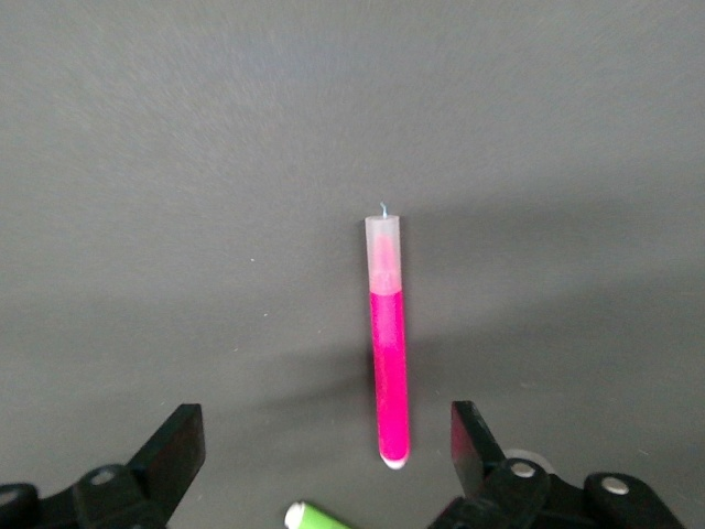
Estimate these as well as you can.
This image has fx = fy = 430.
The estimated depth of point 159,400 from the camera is 9.2 inches.
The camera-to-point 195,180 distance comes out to 8.0 inches.
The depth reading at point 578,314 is 8.6 inches.
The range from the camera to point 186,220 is 8.2 inches.
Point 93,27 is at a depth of 7.3 inches.
